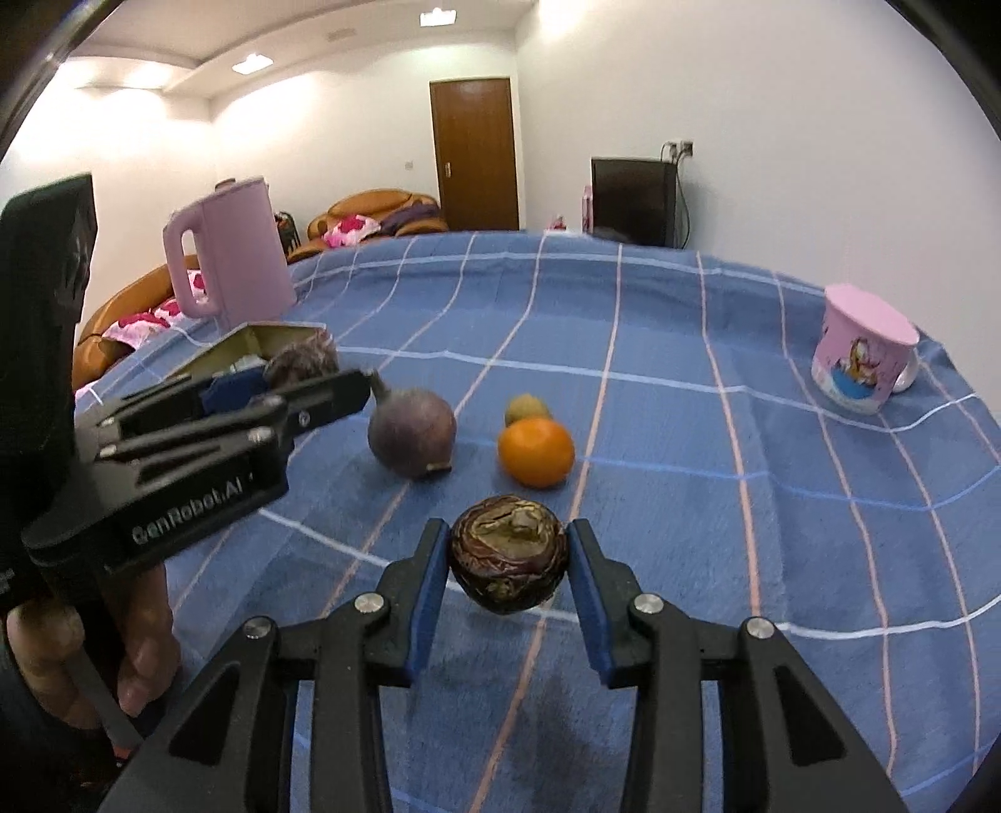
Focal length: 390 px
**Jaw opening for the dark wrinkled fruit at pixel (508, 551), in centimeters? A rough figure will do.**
Approximately 4 cm.

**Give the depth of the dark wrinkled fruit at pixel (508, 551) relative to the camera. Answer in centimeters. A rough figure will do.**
Approximately 11 cm.

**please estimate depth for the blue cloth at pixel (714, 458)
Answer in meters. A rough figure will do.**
Depth: 0.20 m.

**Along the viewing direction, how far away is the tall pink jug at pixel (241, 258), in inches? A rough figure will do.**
Estimated at 16 in.

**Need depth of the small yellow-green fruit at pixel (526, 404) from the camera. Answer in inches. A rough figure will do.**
About 9 in from the camera.

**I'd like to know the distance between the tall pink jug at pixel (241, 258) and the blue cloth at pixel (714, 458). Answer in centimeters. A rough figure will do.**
approx 58 cm

